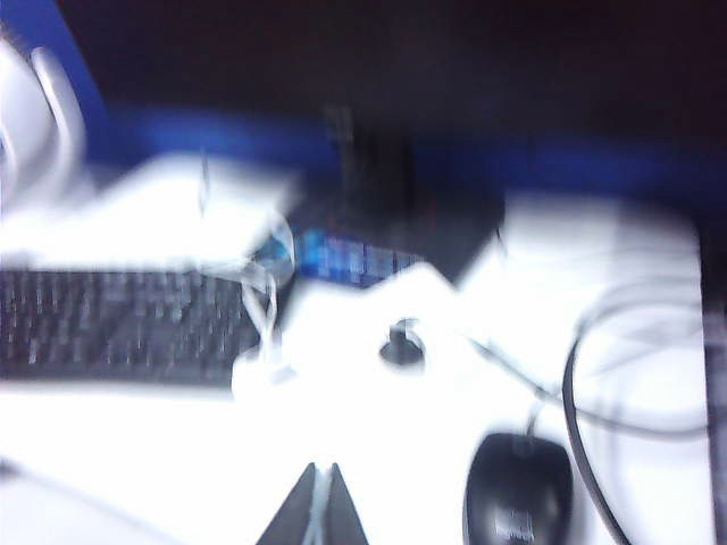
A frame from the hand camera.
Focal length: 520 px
Input: From the camera's point of view, which is nearer: the point at column 562, row 525 or the black plug seen at column 400, row 346?
Output: point at column 562, row 525
Input: How far does the point at column 172, row 136 lie from the point of view of this shot in centimeters? Leave out the unit.
Output: 77.2
Input: How far away does the point at column 43, row 276 sit from the point where this was shot in centimeters? Leave out the unit.
Output: 55.8
Input: Is the point at column 458, row 223 nearer to the point the photo was taken from than the point at column 43, row 489? Yes or no?
Output: No.
Input: Camera distance of the point at column 665, row 239 in centimeters? Leave out the unit.
Output: 52.5
Input: what depth is the point at column 117, row 81 at
Report lengths in centimeters. Leave out the unit.
Output: 56.8
Input: How far are the black plug seen at column 400, row 346 and the point at column 43, row 276 from each other in centimeters? Leave out the unit.
Output: 41.3
